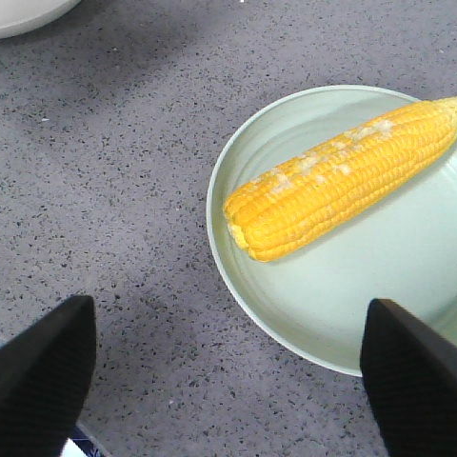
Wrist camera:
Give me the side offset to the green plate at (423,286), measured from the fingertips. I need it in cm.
right by 11.6

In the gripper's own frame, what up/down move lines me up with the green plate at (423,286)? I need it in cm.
down by 7.4

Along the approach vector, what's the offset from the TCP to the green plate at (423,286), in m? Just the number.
0.150

